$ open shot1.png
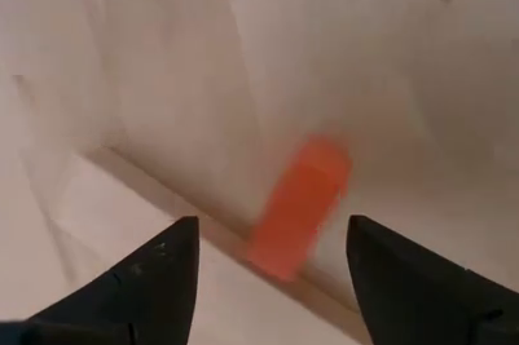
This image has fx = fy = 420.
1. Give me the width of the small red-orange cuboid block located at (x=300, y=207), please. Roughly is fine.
18 millimeters
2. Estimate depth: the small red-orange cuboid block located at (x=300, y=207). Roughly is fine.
126 millimeters
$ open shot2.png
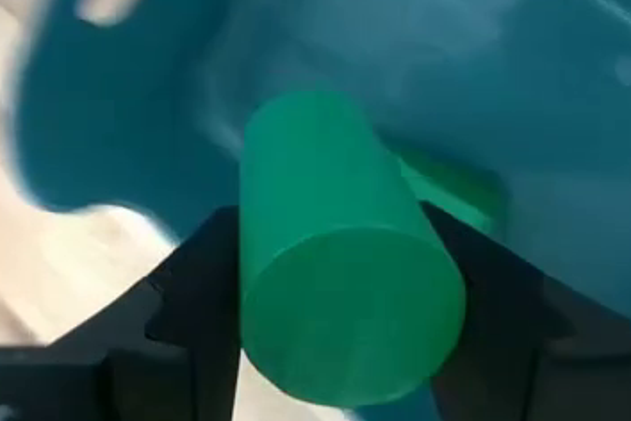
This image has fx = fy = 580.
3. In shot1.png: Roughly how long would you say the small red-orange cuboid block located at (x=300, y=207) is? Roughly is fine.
46 millimeters
